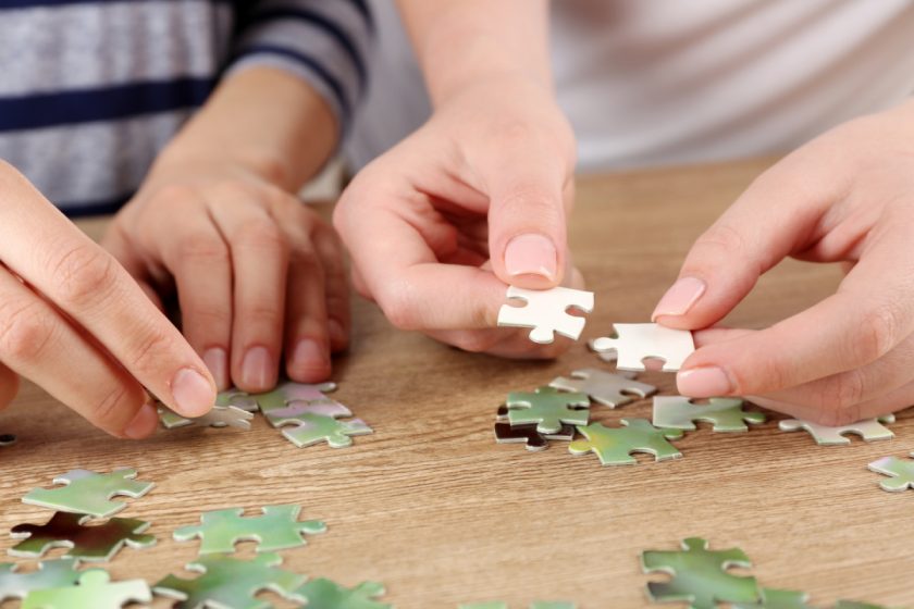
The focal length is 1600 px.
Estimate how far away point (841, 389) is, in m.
0.32
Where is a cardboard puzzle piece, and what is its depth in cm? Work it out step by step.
Location: (250, 530)
Edges: (173, 534), (325, 525)
Size in the image = √((325 − 173)² + (534 − 525)²) = 152 px
Physical size ≈ 2.8 cm
Depth = focal length × physical size / size in the image = 1600 × 2.8 / 152 = 29.5 cm
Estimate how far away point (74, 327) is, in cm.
32.3
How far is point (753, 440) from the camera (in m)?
0.32
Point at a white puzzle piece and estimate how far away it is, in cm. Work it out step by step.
Location: (546, 312)
Edges: (498, 313), (592, 309)
Size in the image = √((592 − 498)² + (313 − 309)²) = 94 px
Physical size ≈ 1.9 cm
Depth = focal length × physical size / size in the image = 1600 × 1.9 / 94 = 32.3 cm
